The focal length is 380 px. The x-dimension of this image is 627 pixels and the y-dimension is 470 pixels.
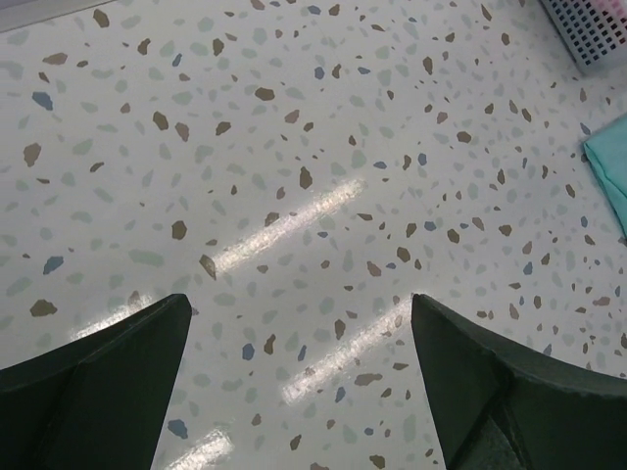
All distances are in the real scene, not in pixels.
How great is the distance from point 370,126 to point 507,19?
287mm

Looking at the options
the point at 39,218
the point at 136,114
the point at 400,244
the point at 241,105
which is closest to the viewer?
the point at 39,218

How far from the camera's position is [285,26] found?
43.4cm

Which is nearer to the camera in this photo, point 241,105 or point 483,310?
point 241,105

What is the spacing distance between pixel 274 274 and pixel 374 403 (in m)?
0.170

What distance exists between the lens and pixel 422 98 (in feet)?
1.546

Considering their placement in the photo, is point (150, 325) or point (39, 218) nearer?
point (150, 325)

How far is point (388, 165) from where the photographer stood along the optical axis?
443 mm

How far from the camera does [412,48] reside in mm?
479

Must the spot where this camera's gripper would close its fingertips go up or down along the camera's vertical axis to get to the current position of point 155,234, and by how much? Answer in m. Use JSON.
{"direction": "up", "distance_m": 0.028}

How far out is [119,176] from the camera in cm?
36.1

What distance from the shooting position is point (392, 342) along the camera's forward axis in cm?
41.0

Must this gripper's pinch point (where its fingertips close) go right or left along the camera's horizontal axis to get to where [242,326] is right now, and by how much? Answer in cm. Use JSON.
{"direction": "left", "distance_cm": 6.7}

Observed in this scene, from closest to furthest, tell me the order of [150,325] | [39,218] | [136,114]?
1. [150,325]
2. [39,218]
3. [136,114]

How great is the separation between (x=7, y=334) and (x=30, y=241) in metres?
0.080

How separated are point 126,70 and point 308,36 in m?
0.201

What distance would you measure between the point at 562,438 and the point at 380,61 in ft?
1.557

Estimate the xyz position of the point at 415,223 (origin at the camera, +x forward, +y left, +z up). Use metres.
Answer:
(0.441, -0.111, 0.017)

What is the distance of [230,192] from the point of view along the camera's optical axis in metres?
0.388

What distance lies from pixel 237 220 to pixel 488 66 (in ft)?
1.302

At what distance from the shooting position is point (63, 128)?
0.354 meters

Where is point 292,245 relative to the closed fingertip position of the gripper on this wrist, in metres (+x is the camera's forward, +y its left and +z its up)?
(0.249, 0.020, 0.017)

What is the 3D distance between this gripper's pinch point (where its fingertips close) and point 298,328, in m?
0.247

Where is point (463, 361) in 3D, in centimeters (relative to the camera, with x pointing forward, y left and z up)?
(9.6, -3.7, -3.1)

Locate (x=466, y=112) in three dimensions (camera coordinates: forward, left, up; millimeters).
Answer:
(487, -189, 162)

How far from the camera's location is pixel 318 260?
0.402 meters

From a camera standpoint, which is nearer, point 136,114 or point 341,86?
point 136,114
